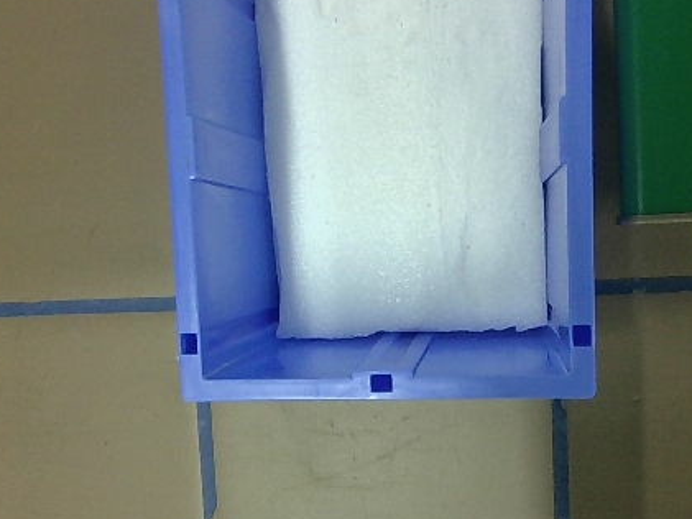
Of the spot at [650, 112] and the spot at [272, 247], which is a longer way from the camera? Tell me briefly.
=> The farther one is the spot at [272, 247].
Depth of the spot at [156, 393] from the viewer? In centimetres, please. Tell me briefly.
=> 53.1 cm or so.
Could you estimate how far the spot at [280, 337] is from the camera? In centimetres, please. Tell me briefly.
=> The camera is 47.5 cm from the spot at [280, 337].
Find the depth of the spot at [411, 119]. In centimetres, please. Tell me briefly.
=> 45.9 cm or so.
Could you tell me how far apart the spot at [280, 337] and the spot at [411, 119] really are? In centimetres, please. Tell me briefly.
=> Looks like 15.5 cm.
